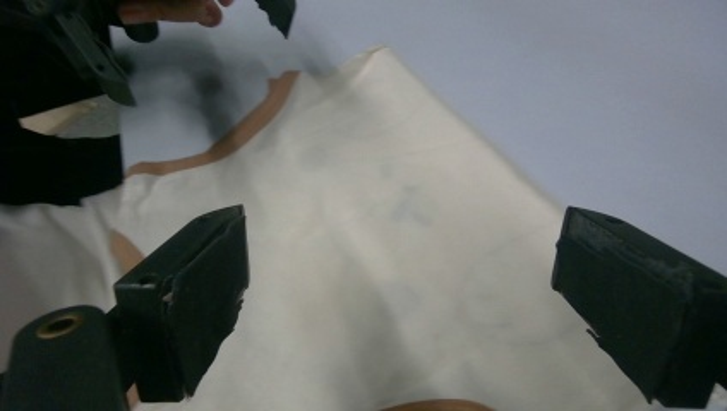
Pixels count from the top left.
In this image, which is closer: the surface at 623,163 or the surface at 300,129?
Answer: the surface at 623,163
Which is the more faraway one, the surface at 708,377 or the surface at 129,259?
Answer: the surface at 129,259
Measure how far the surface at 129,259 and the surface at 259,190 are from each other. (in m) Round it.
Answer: 0.09 metres
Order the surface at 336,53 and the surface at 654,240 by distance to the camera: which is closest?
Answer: the surface at 654,240
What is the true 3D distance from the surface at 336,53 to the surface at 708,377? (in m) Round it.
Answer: 0.32 metres
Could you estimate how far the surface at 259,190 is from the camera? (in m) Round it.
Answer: 0.24 metres
